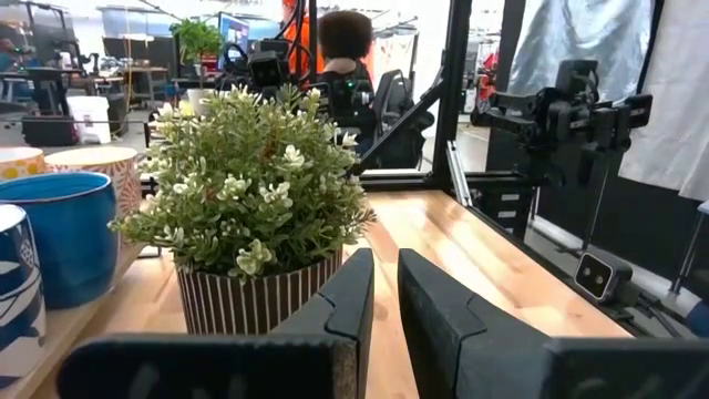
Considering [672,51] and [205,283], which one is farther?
[672,51]

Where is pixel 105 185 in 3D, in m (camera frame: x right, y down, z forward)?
(-0.221, -0.015, 0.312)

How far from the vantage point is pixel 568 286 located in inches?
17.34

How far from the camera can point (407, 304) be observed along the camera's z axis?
9.4 cm

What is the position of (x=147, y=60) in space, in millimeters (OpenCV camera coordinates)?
(-2322, -1579, 3944)

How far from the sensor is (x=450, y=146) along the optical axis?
75.9 cm

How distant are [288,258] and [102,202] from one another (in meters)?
0.189

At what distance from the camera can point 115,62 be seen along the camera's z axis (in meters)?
3.866

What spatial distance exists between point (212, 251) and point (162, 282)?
249 mm

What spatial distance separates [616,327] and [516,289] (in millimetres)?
102

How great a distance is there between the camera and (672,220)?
5.354 ft

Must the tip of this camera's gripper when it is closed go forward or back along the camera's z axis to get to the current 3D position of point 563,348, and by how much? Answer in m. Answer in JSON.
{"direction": "back", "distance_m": 0.072}

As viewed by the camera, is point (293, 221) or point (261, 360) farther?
point (293, 221)

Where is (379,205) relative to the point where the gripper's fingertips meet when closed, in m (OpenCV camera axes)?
(0.033, -0.013, 0.581)

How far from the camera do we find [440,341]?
0.236 ft

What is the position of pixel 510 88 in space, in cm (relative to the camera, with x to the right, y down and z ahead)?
(93.3, -69.8, 217.4)

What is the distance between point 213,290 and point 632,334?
404 mm

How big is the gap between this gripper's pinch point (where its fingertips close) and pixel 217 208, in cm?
15.0

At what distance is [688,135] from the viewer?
1.540 metres

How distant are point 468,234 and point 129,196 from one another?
0.474 meters

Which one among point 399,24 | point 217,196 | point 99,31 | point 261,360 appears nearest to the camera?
point 261,360

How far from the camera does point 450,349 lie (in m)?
0.067

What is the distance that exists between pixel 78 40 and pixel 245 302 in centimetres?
484.2

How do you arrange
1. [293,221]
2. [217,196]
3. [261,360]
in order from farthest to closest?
[293,221] → [217,196] → [261,360]

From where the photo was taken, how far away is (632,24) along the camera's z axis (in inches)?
67.36

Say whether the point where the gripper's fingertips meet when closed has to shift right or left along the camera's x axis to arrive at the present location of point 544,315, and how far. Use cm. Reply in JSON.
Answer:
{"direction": "right", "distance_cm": 19.3}

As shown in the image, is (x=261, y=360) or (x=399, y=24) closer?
(x=261, y=360)
